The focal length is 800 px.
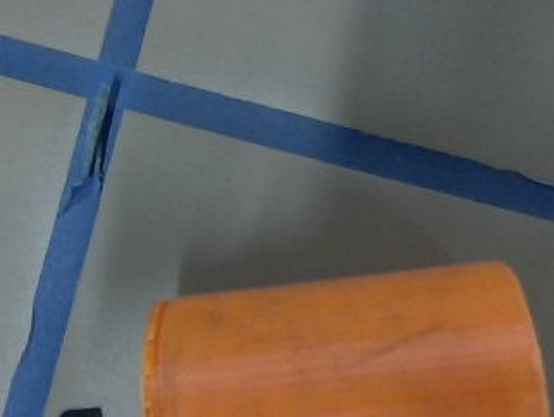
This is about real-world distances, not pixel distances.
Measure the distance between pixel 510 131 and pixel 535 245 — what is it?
0.096 feet

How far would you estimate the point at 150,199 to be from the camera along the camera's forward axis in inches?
8.05

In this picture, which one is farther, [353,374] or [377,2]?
[377,2]

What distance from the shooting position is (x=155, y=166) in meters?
0.204

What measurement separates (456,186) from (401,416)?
0.205ft

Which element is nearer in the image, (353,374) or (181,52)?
(353,374)

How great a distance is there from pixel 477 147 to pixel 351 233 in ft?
0.126

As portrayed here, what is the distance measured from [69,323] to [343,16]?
105 mm

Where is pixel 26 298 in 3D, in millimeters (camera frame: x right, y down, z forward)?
(-64, 23, 207)

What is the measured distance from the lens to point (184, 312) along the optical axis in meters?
0.177

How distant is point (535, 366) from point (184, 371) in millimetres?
71

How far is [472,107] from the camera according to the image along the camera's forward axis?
0.199 metres

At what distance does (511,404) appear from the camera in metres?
0.163

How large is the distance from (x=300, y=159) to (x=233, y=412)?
66 mm

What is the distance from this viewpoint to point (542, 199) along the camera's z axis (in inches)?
7.89

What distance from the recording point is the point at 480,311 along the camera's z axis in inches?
6.60

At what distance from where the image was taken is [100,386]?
20.9cm

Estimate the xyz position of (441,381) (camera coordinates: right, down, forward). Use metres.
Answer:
(0.033, 0.035, 0.164)

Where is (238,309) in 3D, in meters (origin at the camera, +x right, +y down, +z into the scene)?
(-0.008, 0.022, 0.175)

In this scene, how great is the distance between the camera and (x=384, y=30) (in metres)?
0.199

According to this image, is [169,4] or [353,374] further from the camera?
[169,4]
